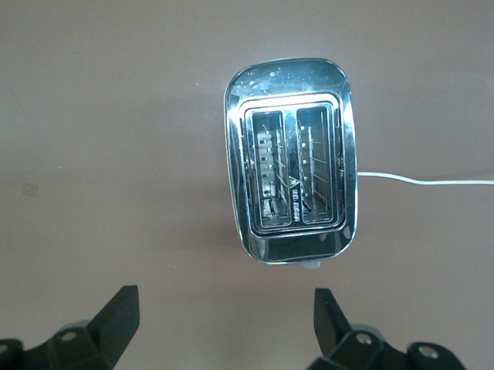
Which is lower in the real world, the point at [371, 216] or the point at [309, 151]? the point at [371, 216]
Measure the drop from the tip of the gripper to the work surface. 39 cm
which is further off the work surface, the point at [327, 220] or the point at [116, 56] the point at [327, 220]
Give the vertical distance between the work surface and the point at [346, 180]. 18 cm
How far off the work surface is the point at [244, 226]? 18 cm
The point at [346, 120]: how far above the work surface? 18 cm
